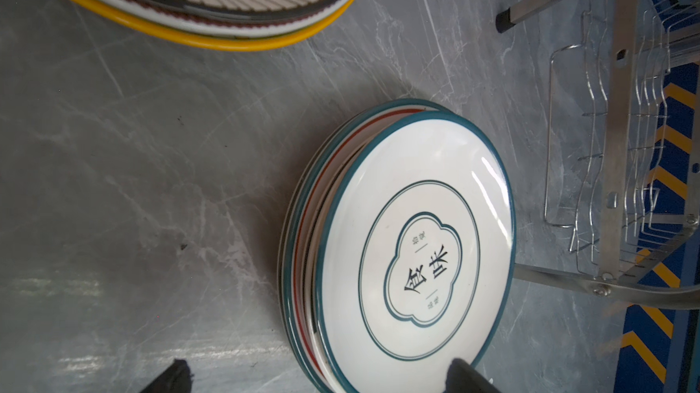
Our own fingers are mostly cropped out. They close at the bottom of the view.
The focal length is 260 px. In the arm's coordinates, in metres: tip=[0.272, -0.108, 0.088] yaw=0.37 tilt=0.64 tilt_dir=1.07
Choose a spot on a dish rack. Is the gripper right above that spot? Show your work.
Dish rack: at (635, 19)
Where the gripper would land: (261, 305)
Gap right in the picture ~ 0.239 m
Gap up in the picture ~ 0.174 m
Picture right, in the arm's axes = (cos(yaw), sin(yaw)) = (cos(0.37), sin(0.37)) = (0.932, 0.362)
Picture up, in the arm's axes = (-sin(yaw), cos(yaw)) = (-0.362, 0.932)
Move = gap right * picture right + gap up * picture up = 0.239 * (0.932, 0.362) + 0.174 * (-0.362, 0.932) = (0.160, 0.249) m
New position = tip + move = (0.272, -0.108) + (0.160, 0.249) = (0.432, 0.141) m
Distance to move = sqrt(0.160**2 + 0.249**2) = 0.296 m
Lined up (within 0.02 m)? 0.296 >= 0.02, so no
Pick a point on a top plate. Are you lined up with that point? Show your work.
Top plate: at (414, 260)
Where the gripper would land: (261, 305)
Gap right in the picture ~ 0.097 m
Gap up in the picture ~ 0.020 m
Picture right, in the arm's axes = (cos(yaw), sin(yaw)) = (cos(0.37), sin(0.37)) = (0.932, 0.362)
Picture up, in the arm's axes = (-sin(yaw), cos(yaw)) = (-0.362, 0.932)
Move = gap right * picture right + gap up * picture up = 0.097 * (0.932, 0.362) + 0.020 * (-0.362, 0.932) = (0.083, 0.054) m
New position = tip + move = (0.272, -0.108) + (0.083, 0.054) = (0.355, -0.054) m
Distance to move = sqrt(0.083**2 + 0.054**2) = 0.099 m
Lined up (within 0.02 m)? 0.099 >= 0.02, so no
